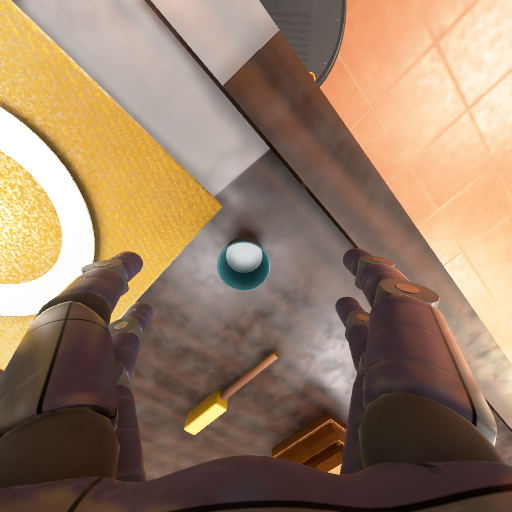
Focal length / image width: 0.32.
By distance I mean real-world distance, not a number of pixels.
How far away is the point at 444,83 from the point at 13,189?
177.1 centimetres

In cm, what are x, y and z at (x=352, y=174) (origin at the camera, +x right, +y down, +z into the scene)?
(12.9, -10.9, 24.6)

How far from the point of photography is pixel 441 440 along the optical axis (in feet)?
0.10

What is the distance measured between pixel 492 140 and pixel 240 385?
1.89 meters

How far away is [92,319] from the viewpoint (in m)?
0.06

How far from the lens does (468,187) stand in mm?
1187

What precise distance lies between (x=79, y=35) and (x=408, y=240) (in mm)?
489

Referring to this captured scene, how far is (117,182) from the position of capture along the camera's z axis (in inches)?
9.57

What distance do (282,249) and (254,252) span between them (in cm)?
4.6

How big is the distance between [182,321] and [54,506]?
1.096 ft

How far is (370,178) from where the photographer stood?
0.25m

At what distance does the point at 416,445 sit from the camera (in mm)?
31

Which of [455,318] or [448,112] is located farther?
[448,112]

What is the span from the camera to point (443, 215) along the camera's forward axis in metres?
1.24

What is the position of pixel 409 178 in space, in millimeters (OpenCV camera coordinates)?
(962, -486, 1153)

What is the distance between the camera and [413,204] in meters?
1.21

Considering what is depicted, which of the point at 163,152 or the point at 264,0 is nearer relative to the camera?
the point at 163,152

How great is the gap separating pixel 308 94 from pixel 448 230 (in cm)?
165.2

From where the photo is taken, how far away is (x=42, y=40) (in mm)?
197

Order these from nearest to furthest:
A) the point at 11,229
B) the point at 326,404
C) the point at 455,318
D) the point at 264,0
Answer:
1. the point at 11,229
2. the point at 455,318
3. the point at 326,404
4. the point at 264,0

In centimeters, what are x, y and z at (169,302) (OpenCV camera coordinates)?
(-14.8, 8.0, 31.5)

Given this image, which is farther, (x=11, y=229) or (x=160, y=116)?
(x=11, y=229)

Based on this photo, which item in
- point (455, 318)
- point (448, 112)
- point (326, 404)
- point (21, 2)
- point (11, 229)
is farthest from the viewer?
point (448, 112)
